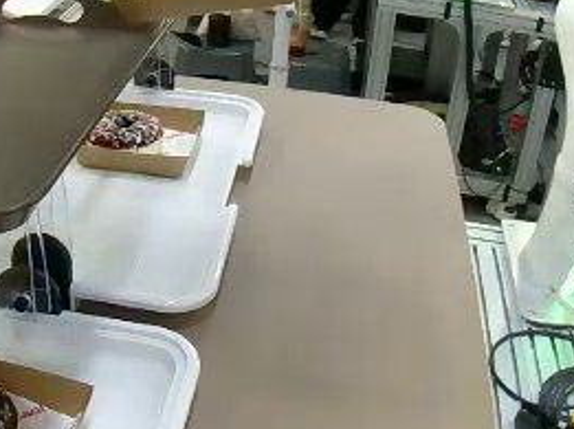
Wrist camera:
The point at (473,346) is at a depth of 0.725 meters.
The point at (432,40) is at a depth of 3.512 meters.
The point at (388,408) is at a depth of 0.643 meters.
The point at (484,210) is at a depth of 2.795 meters.
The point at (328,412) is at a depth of 0.631 meters.
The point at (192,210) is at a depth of 0.843 meters.
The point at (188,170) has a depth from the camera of 0.913 meters.
